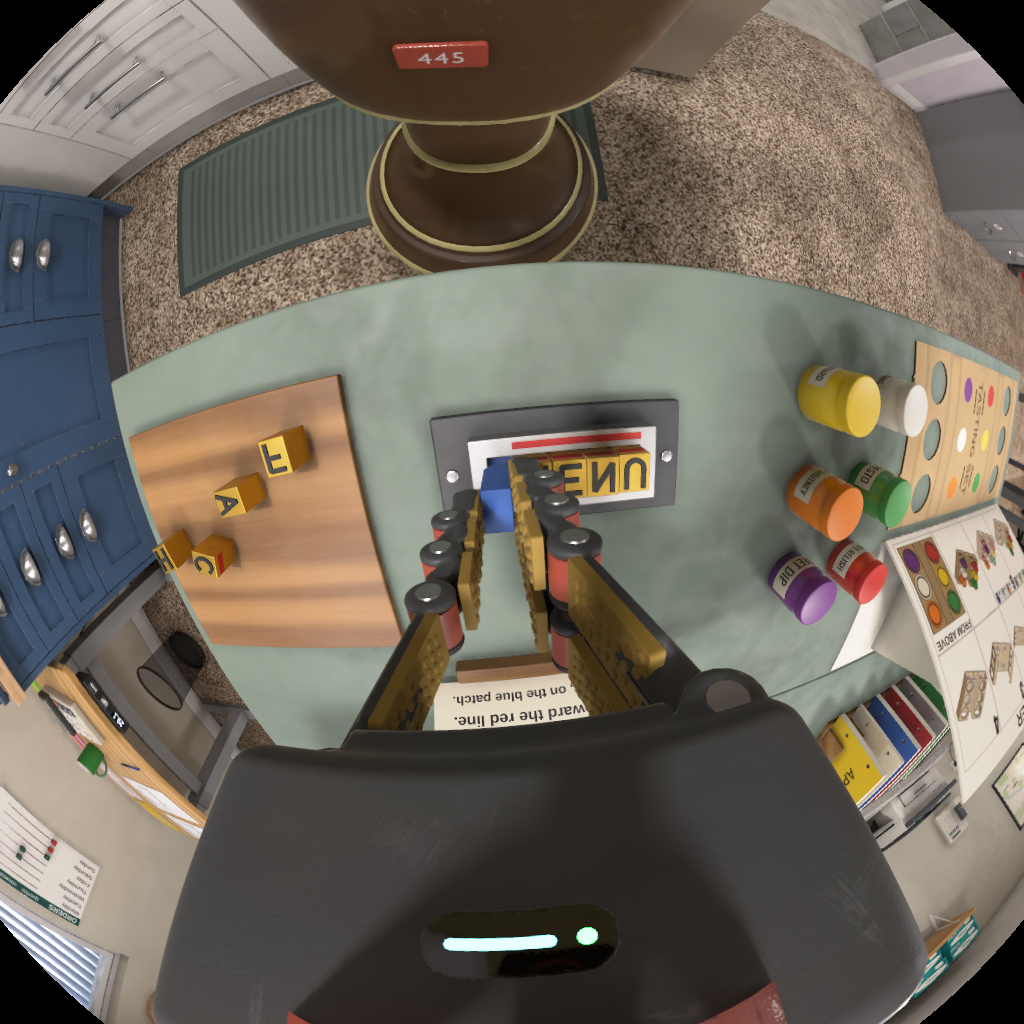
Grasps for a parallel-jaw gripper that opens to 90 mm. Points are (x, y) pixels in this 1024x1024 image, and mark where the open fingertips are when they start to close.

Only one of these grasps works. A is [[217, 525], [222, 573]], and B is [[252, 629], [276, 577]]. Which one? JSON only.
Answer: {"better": "A", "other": "misses"}

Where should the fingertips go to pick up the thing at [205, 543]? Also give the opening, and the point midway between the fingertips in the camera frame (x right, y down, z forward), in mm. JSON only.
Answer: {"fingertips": [[209, 578], [233, 518]], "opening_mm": 69, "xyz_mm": [-214, 28, 233]}

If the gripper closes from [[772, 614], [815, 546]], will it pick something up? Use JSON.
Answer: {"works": true}

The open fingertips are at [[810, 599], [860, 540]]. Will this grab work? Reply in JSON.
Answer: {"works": false, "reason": "slips"}

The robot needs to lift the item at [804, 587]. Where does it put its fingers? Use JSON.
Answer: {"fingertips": [[773, 611], [820, 554]]}

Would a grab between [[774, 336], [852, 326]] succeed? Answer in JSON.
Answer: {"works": false, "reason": "misses"}

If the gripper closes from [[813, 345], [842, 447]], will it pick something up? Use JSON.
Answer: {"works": true}

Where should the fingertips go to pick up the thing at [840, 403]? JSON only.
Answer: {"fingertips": [[825, 440], [838, 354]]}

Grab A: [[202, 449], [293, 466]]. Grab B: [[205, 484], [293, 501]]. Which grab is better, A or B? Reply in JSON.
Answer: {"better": "B", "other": "slips"}

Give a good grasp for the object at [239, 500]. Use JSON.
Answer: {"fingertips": [[235, 440], [259, 536]]}

